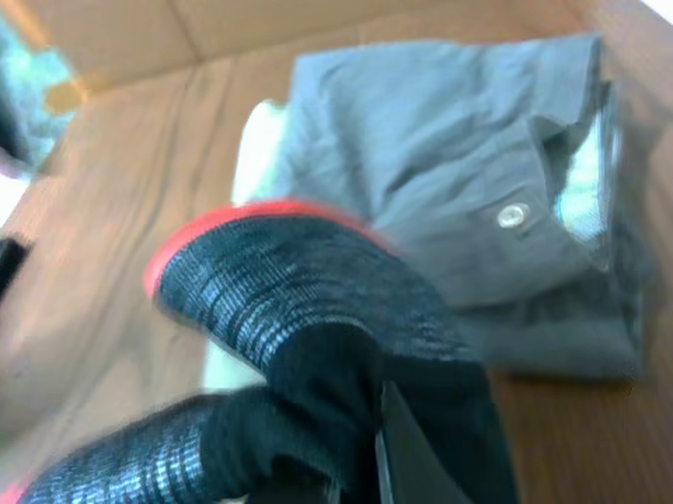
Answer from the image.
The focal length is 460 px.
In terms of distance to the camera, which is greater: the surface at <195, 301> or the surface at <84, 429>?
The surface at <84, 429>.
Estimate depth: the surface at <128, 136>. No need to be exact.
62 cm.
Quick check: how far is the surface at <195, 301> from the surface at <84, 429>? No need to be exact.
32 cm.
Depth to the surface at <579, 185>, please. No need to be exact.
27 cm.
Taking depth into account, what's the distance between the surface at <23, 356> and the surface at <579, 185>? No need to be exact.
46 cm.
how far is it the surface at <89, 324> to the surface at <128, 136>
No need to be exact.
31 cm.
